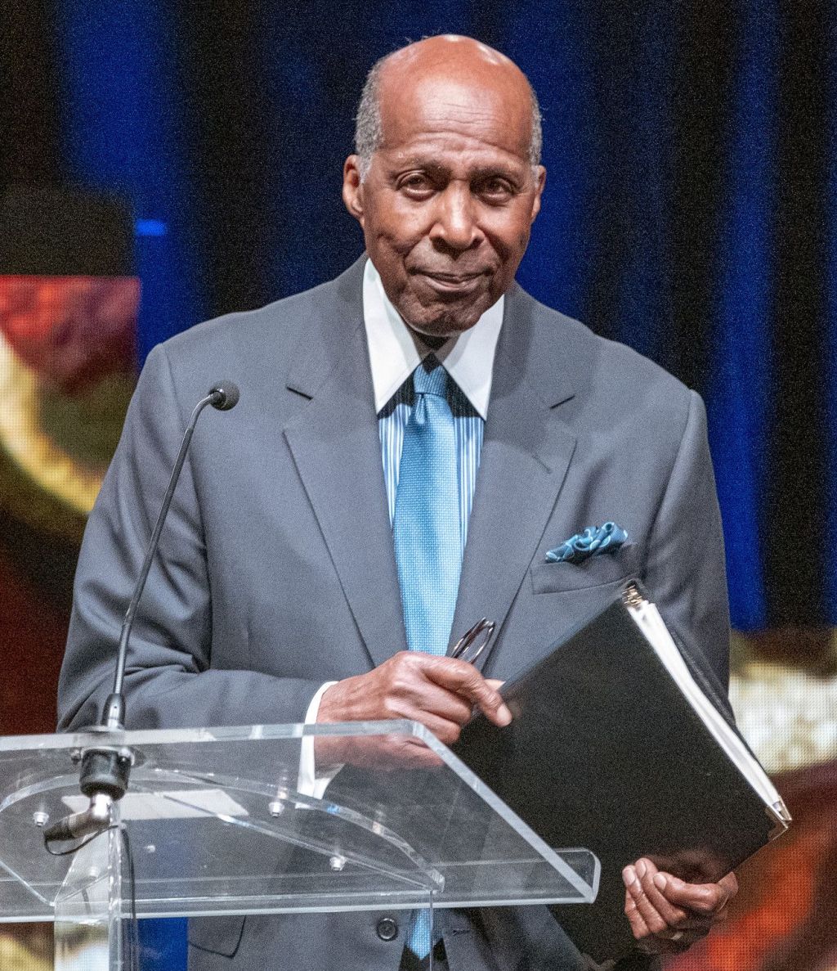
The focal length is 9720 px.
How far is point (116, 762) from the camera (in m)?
7.340
